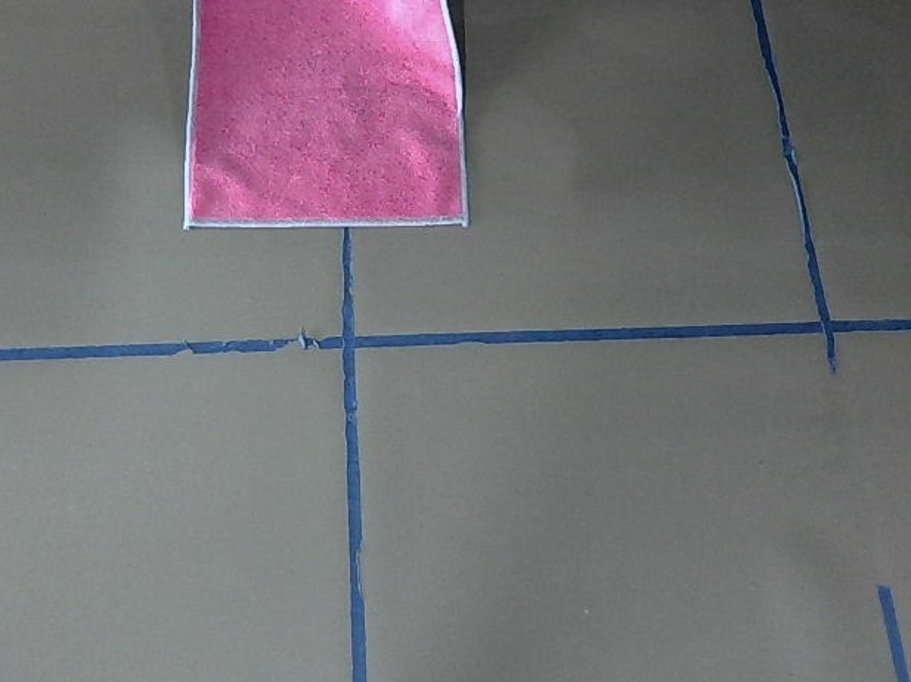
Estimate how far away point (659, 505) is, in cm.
78.9
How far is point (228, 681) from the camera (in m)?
0.73
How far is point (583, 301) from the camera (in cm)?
85.3
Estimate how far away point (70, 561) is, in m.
0.76
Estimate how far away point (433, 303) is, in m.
0.85
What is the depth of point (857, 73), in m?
0.96
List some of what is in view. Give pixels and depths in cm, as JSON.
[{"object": "pink towel", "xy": [312, 104], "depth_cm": 91.8}]
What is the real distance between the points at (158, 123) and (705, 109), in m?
0.50
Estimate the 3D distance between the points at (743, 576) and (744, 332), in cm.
19.5
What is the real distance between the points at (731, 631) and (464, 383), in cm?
26.9
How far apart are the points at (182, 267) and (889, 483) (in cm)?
59.7
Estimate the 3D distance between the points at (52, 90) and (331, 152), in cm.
26.1
